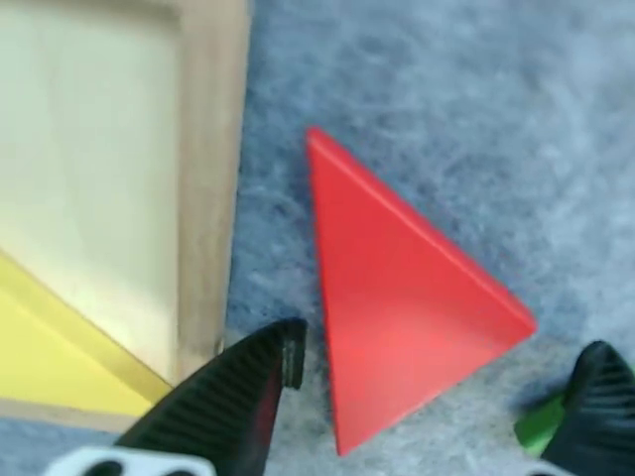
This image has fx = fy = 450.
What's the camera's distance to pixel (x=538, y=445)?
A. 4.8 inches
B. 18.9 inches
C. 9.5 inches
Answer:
A
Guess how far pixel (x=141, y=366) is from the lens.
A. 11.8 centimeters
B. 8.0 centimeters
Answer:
A
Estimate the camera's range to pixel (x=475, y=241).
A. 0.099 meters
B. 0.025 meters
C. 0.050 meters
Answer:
A
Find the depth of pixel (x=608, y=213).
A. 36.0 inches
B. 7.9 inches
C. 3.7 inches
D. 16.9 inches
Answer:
C
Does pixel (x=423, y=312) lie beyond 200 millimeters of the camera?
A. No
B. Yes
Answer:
A
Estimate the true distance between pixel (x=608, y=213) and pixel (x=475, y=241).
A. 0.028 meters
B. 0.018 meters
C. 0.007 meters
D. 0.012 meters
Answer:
A
